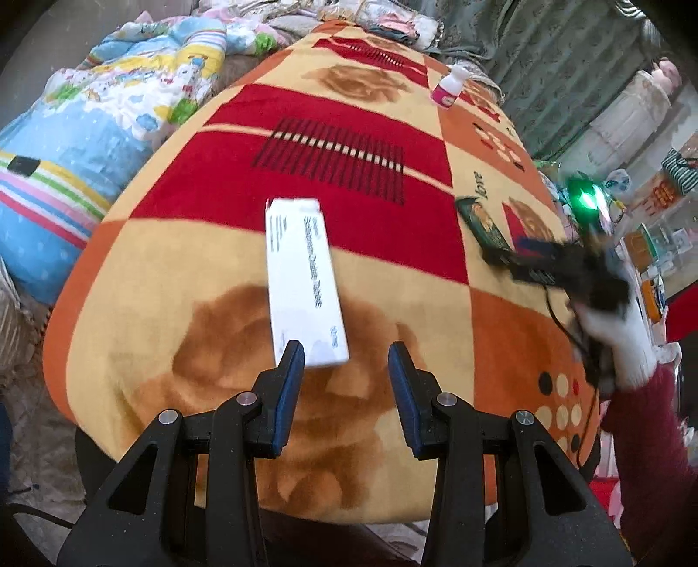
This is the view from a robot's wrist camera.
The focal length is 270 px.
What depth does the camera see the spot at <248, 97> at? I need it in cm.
26.9 centimeters, roughly.
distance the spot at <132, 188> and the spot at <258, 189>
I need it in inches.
Best guess: 4.9 inches.
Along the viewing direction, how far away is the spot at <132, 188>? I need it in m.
The spot at <132, 188> sits about 0.177 meters away.
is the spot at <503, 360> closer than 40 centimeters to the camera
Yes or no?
yes
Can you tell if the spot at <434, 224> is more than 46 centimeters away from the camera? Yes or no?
no
